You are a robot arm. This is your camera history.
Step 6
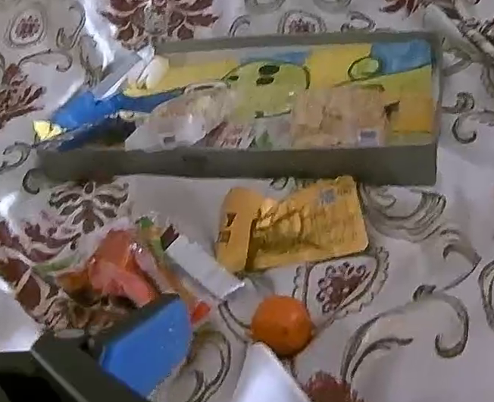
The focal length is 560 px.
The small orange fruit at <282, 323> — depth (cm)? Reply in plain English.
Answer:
The camera depth at the small orange fruit at <282, 323> is 29.5 cm.
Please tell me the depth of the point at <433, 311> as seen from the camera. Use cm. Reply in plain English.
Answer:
The point at <433, 311> sits 27.7 cm from the camera.
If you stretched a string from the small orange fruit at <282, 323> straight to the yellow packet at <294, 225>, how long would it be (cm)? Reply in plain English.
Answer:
Measured in 3D, the distance from the small orange fruit at <282, 323> to the yellow packet at <294, 225> is 9.6 cm.
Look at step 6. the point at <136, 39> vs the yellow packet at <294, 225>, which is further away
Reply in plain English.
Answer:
Of the point at <136, 39> and the yellow packet at <294, 225>, the one sitting further away is the point at <136, 39>.
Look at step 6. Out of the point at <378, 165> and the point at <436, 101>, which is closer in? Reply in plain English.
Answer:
In the comparison between the point at <378, 165> and the point at <436, 101>, the closer to the camera is the point at <378, 165>.
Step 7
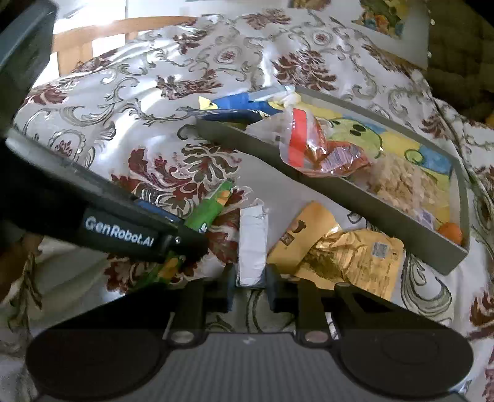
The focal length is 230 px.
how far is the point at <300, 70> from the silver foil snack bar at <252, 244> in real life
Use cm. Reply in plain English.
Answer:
In the real scene, the silver foil snack bar at <252, 244> and the point at <300, 70> are separated by 47.2 cm, point to point.
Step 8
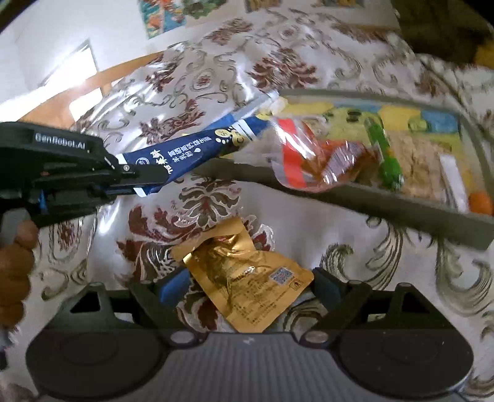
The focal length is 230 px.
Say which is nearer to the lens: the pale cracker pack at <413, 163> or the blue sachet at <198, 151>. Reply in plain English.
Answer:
Comparing how far the pale cracker pack at <413, 163> and the blue sachet at <198, 151> are from the camera, the nearer is the pale cracker pack.
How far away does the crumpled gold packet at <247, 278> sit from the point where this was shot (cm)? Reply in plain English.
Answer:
Seen from the camera, the crumpled gold packet at <247, 278> lies at a depth of 14.0 cm.
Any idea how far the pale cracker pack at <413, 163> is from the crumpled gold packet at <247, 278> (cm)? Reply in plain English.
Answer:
As the crow flies, the pale cracker pack at <413, 163> to the crumpled gold packet at <247, 278> is 17.1 cm.
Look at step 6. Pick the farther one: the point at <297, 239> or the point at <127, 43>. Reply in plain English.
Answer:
Ranking the point at <297, 239> and the point at <127, 43> by depth, the farther comes out as the point at <127, 43>.
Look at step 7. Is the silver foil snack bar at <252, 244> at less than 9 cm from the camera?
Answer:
No
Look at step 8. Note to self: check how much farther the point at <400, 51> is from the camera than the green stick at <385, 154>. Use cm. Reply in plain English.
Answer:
Depth-wise, the point at <400, 51> exceeds the green stick at <385, 154> by 25.7 cm.
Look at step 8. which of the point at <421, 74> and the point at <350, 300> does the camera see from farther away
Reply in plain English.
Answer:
Between the point at <421, 74> and the point at <350, 300>, the object deeper in the scene is the point at <421, 74>.
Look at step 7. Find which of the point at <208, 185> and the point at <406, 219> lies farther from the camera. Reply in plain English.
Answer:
Comparing how far the point at <208, 185> and the point at <406, 219> are from the camera, the farther is the point at <208, 185>.
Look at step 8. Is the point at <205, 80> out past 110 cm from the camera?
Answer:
No
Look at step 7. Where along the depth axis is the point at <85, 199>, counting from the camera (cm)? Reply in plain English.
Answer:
In camera coordinates, the point at <85, 199> has a depth of 5.8 cm.
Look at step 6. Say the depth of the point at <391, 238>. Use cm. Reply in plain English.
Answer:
The camera sees the point at <391, 238> at a depth of 35.6 cm.
